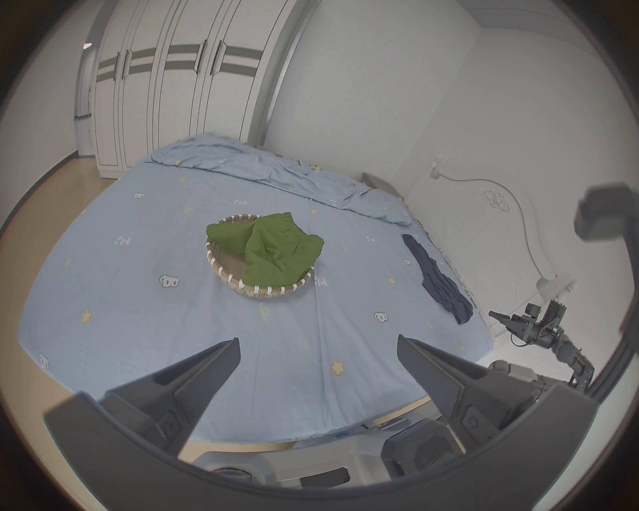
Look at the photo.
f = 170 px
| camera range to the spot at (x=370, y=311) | 0.515 m. |
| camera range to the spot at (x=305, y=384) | 0.311 m. |
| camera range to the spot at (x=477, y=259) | 0.892 m. |
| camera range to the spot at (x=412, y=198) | 1.518 m. |
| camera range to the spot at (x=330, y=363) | 0.361 m. |
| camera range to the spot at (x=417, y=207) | 1.445 m. |
